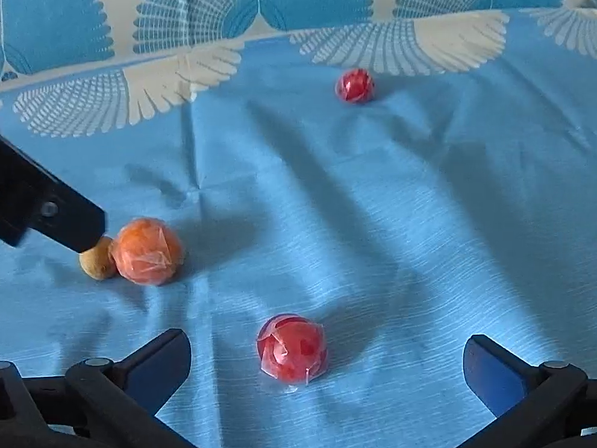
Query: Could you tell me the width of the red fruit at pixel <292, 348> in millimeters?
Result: 30 millimeters
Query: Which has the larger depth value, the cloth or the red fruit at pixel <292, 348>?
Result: the cloth
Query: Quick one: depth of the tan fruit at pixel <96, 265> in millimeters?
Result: 232 millimeters
